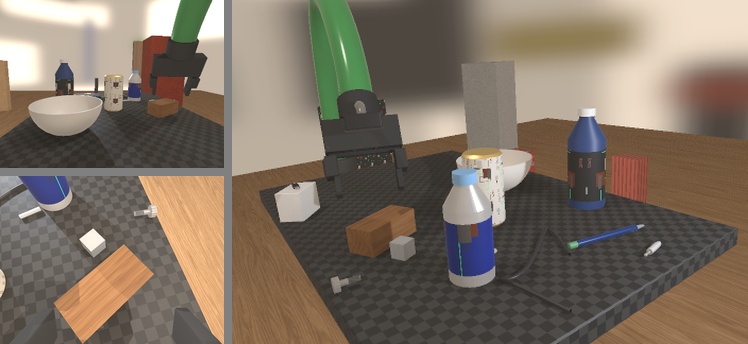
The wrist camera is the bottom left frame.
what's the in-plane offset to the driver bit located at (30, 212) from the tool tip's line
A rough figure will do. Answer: It needs 14 cm left and 10 cm up.
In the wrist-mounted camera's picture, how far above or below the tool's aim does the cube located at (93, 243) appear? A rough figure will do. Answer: 5 cm up in the tool frame.
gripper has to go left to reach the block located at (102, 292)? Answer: yes
